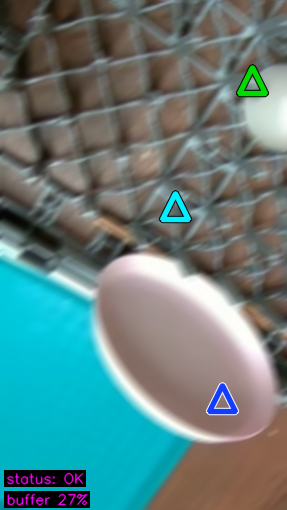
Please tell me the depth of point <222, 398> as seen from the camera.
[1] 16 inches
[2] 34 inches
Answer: [1]
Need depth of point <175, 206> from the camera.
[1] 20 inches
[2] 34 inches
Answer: [1]
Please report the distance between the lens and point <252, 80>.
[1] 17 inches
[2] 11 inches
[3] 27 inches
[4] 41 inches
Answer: [1]
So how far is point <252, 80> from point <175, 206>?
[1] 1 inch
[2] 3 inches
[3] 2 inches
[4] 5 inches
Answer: [4]
